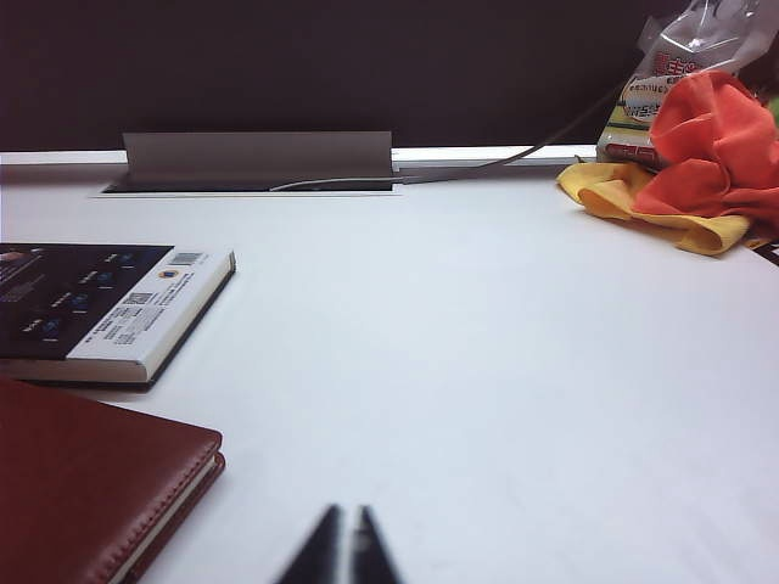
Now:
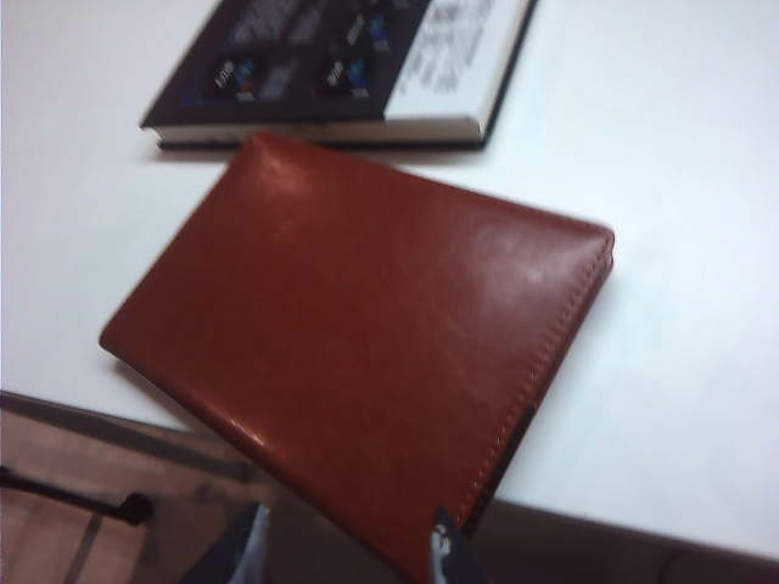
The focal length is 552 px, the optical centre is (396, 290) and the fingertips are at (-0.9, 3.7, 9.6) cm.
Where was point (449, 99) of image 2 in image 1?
[124, 349]
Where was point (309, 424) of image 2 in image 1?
out of view
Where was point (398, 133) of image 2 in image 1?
[76, 367]
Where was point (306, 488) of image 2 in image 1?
out of view
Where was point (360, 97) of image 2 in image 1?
[49, 343]
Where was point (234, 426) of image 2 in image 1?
out of view
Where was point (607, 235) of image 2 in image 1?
[217, 437]
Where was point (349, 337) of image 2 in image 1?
out of view
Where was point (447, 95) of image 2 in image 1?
[123, 346]
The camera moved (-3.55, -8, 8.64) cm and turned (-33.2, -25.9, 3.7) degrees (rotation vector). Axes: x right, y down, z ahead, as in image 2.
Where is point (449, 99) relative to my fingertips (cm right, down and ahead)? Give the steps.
Same point in image 1: (124, 349)
Lens distortion: small
Without the rotation = (124, 349) rotated by (33.2, 25.9, -3.7) degrees = (380, 24)
Disparity in y = 24 - 99 = -75 px
Pixels from centre = 24 - 290 = -266 px
Depth = (focal length · move down - pixels from centre · move ahead) / disparity = (552 · (-8) - (-266) · 8.64) / (-75) = (-4416 - (-2298.24)) / (-75) = -2117.76 / (-75) = 28.2 cm
Right of the camera = (x - centre x) · depth / focal length = (449 - 396) · 28.2 / 552 = 2.7 cm
Down from the camera = (y - centre y) · depth / focal length = (99 - 290) · 28.2 / 552 = -9.8 cm
From the fingertips = (right, down, depth) - fingertips = (2.7, -9.8, 28.2) - (-0.9, 3.7, 9.6) = (3.6, -13.5, 18.6) cm
Between the fingers? no
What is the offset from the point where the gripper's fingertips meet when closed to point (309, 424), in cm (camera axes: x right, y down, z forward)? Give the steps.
Same point in image 1: out of view, so can't triangulate
Depth ≈ 22.0 cm
Right of the camera = (x - centre x) · depth / focal length = (309 - 396) · 22.0 / 552 = -3.5 cm
Down from the camera = (y - centre y) · depth / focal length = (424 - 290) · 22.0 / 552 = 5.3 cm
From the fingertips = (right, down, depth) - fingertips = (-3.5, 5.3, 22.0) - (-0.9, 3.7, 9.6) = (-2.6, 1.6, 12.4) cm
Between the fingers? no
